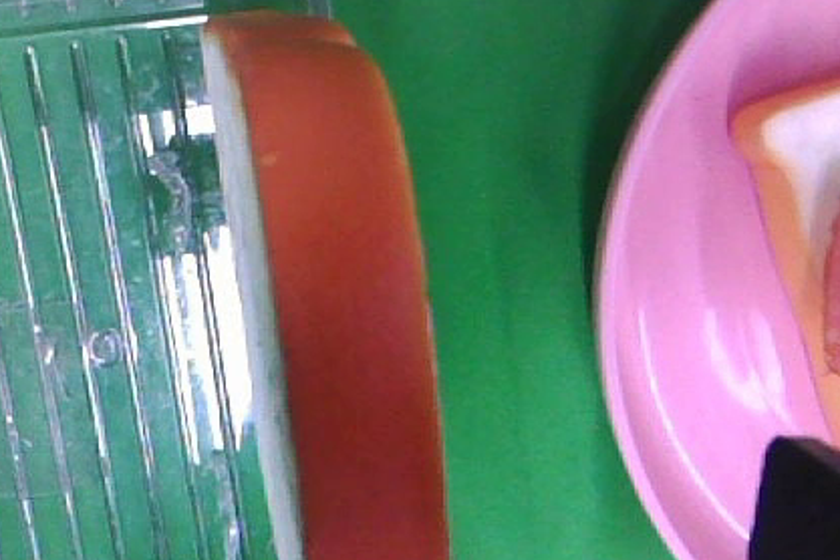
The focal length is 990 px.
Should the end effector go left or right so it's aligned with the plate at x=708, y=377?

Right.

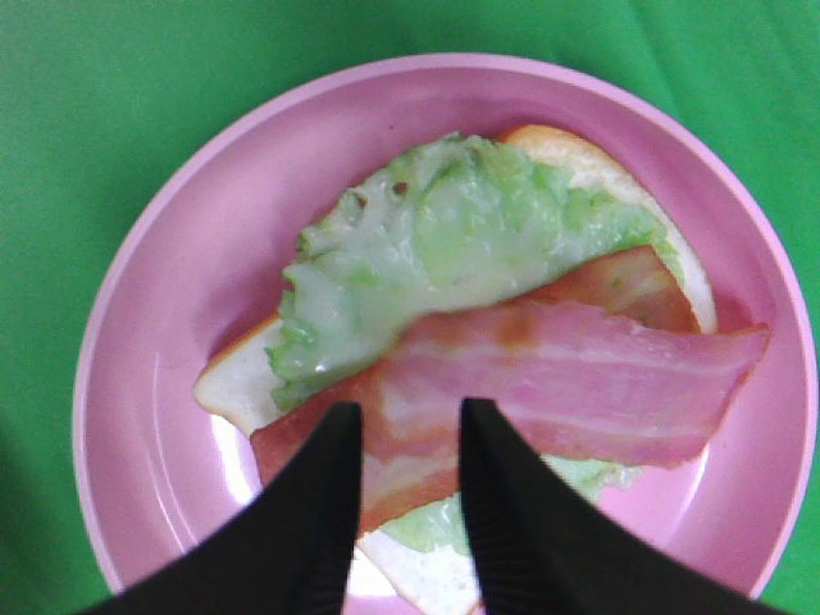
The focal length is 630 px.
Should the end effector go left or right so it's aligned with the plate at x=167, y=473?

Left.

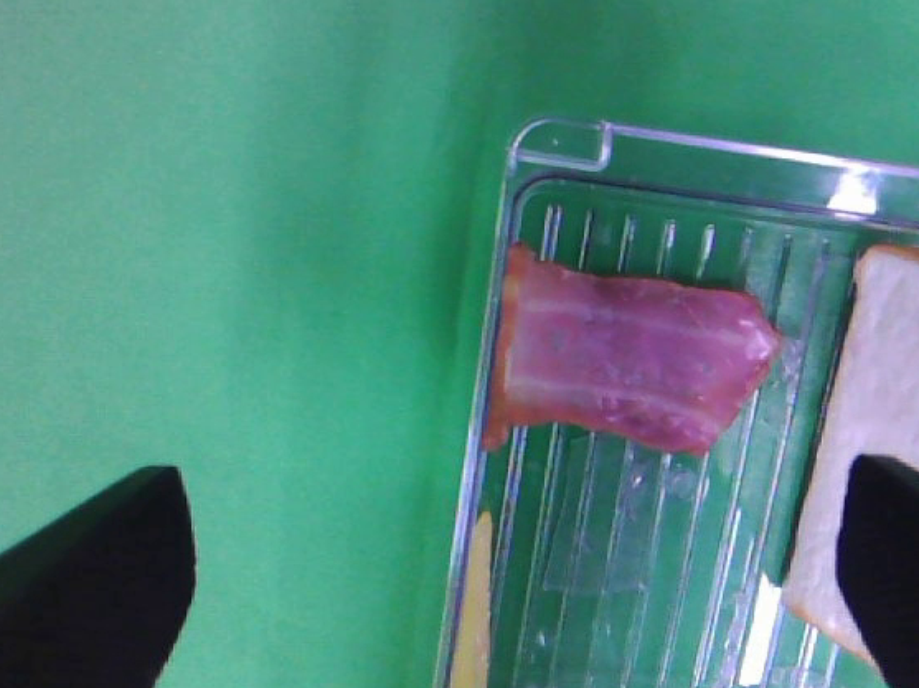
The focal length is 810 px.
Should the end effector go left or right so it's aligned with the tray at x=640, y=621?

Right.

